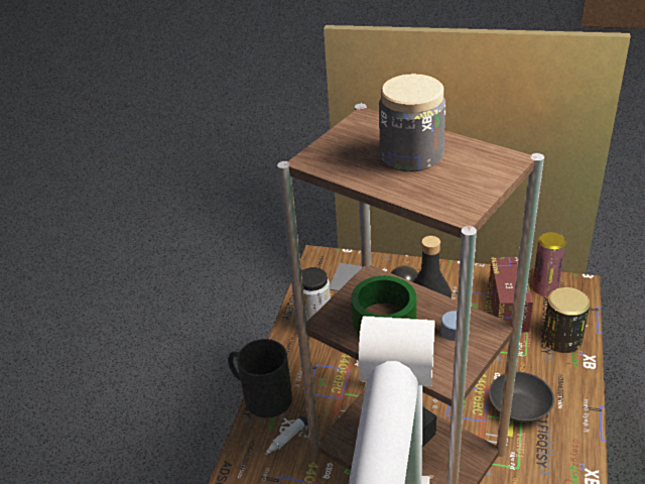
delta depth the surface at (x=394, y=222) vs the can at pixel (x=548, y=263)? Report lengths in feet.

About 1.8 feet.

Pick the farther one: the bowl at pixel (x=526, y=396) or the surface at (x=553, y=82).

The surface at (x=553, y=82).

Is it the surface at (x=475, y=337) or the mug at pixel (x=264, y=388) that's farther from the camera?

The mug at pixel (x=264, y=388).

